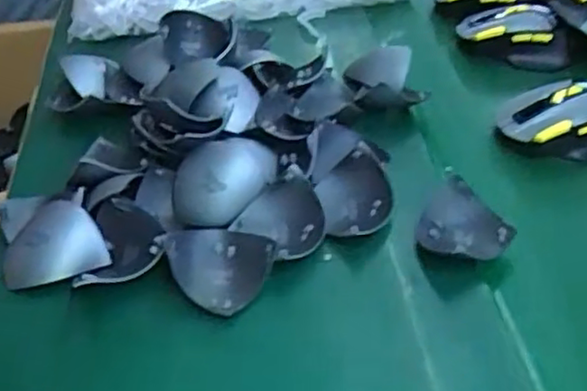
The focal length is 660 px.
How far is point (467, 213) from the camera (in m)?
0.40
